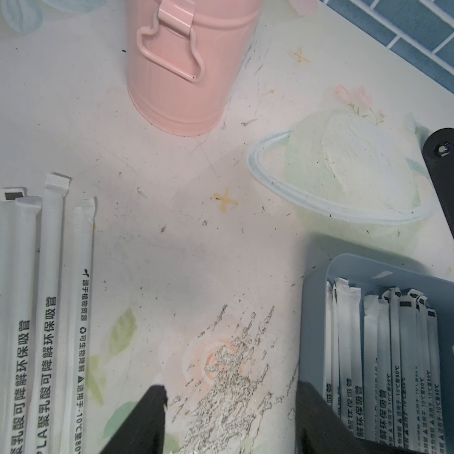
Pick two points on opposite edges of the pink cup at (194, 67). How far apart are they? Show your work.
Actual span ≈ 8.7 cm
Edges: (128, 67), (239, 67)
Apparent span = 239 - 128 = 111 px
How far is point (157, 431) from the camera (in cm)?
8.1
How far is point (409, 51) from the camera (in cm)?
41.2
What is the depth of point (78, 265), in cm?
18.6
